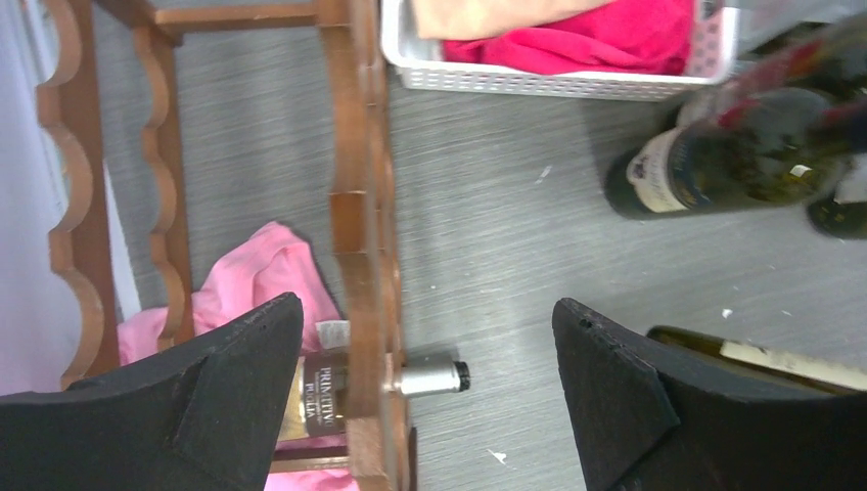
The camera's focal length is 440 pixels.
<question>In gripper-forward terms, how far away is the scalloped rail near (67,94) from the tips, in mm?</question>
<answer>187 mm ahead.</answer>
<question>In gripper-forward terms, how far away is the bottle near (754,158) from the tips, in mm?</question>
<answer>124 mm ahead.</answer>
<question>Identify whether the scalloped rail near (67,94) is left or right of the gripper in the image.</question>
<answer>Should be left.</answer>
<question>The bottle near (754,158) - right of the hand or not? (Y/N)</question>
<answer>Y</answer>
